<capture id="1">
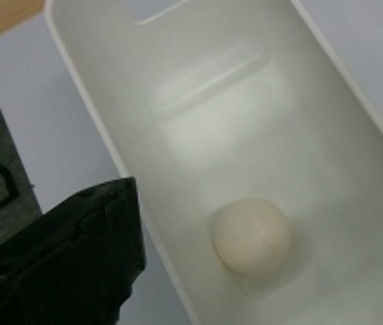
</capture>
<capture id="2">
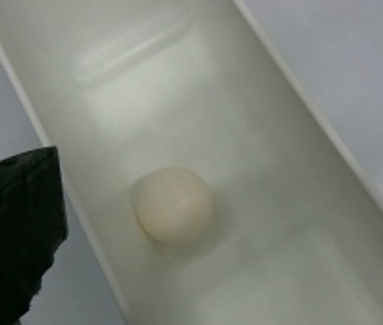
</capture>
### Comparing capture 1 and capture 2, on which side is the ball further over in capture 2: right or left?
Left.

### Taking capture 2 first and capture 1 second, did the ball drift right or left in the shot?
Right.

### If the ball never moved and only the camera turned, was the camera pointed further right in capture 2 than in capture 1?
Yes.

